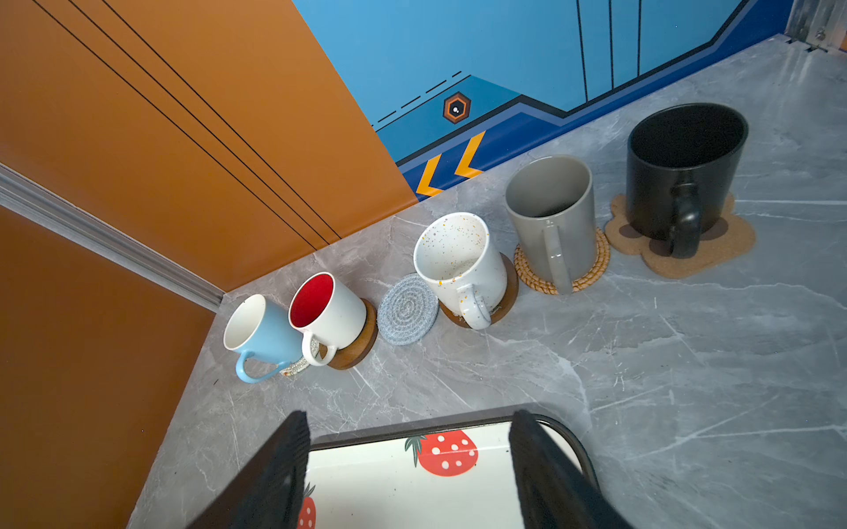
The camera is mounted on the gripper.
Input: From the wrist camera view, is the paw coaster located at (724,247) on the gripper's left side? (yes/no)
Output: no
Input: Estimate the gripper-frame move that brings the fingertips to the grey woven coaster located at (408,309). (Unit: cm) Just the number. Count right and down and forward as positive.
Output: [-0.3, 17.5, 29.7]
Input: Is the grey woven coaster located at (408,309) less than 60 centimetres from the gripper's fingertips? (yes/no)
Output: yes
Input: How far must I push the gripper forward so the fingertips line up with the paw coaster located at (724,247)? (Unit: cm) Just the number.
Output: 19.6
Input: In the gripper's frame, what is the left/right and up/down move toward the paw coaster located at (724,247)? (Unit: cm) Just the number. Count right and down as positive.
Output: [30.6, 3.6]
